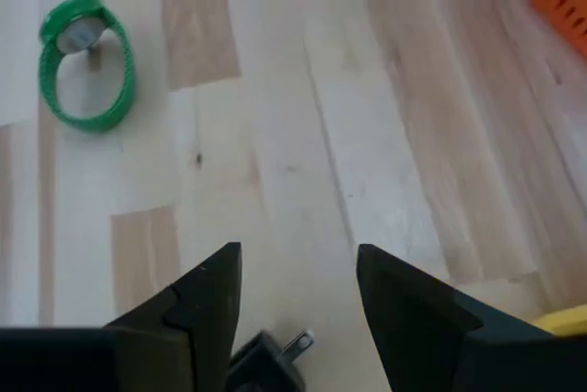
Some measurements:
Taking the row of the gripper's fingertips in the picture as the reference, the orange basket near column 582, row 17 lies above it.
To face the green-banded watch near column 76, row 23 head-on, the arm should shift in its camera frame up.
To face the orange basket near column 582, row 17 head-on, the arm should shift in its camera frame up.
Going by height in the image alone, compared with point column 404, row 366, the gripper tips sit higher.
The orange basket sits 19 centimeters from the camera.
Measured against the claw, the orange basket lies right.
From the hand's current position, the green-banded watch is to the left.
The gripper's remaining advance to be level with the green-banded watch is 13 centimeters.
